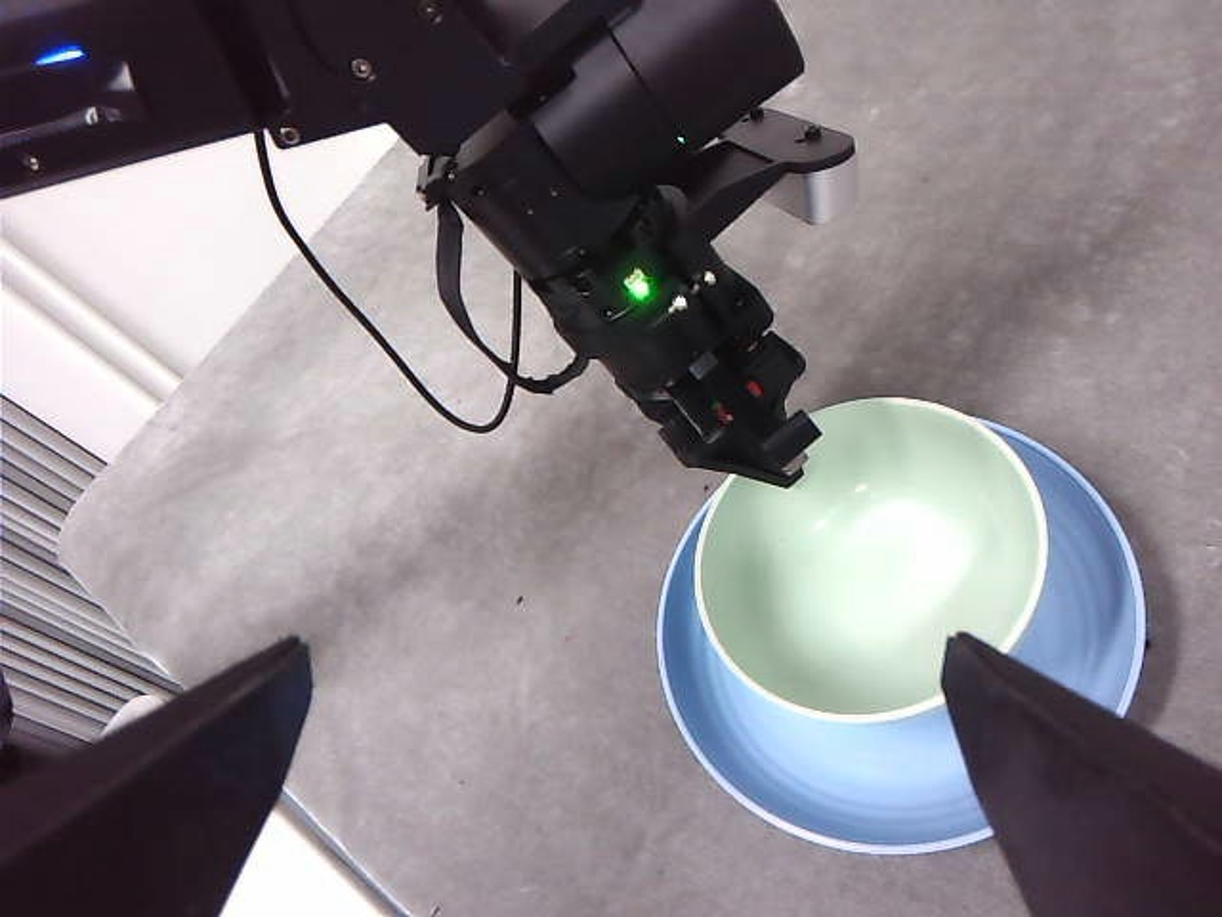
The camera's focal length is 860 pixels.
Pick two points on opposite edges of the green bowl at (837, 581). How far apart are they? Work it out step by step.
Real size ≈ 13.7 cm
Edges: (733, 670), (1012, 453)
Size in pixels = √((1012 − 733)² + (670 − 453)²) = 353 px
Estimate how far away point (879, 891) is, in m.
0.33
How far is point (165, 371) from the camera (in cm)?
128.7
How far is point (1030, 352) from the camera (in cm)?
42.8
